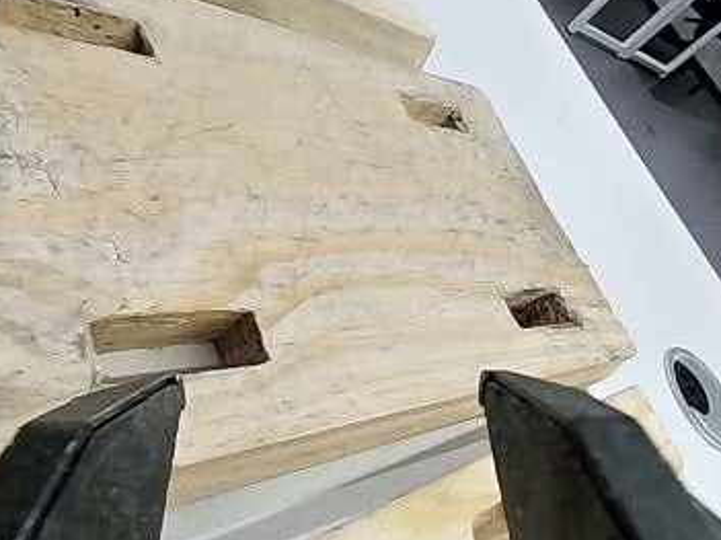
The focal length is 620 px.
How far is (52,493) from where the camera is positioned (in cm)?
5.9

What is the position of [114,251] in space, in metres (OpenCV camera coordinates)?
(-0.049, -0.004, 0.125)

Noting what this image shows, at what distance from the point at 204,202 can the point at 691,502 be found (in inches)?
4.64

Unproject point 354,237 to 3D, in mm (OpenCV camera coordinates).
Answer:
(-2, -9, 174)

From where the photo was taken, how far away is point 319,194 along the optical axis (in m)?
0.176

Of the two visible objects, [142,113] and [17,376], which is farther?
[142,113]

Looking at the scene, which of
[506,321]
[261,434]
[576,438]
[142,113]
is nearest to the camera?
[576,438]

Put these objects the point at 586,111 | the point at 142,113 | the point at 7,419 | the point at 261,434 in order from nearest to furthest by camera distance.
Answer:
1. the point at 7,419
2. the point at 261,434
3. the point at 142,113
4. the point at 586,111

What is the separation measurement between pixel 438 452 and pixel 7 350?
0.125 m

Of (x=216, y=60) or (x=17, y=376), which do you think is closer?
(x=17, y=376)

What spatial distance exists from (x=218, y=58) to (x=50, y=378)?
0.373 feet

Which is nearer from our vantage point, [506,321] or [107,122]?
[107,122]

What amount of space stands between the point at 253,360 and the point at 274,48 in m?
0.114

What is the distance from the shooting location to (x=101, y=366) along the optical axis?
123mm

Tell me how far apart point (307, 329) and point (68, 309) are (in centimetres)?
5.2

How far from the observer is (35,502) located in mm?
57

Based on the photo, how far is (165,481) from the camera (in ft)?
0.296

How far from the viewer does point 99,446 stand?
6.8 cm

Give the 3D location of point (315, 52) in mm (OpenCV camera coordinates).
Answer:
(-15, -72, 221)

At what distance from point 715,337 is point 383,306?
0.290 metres

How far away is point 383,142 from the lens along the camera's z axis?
0.700 feet

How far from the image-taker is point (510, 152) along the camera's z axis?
276mm

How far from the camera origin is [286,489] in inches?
5.80
